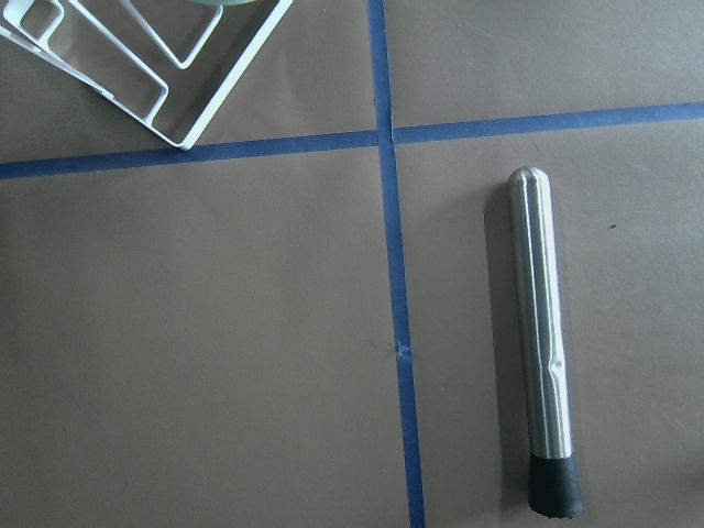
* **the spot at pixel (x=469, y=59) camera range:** 12.3 inches
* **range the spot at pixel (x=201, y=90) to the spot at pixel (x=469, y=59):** 6.5 inches
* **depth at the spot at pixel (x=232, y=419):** 12.8 inches
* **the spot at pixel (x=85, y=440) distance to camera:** 12.8 inches
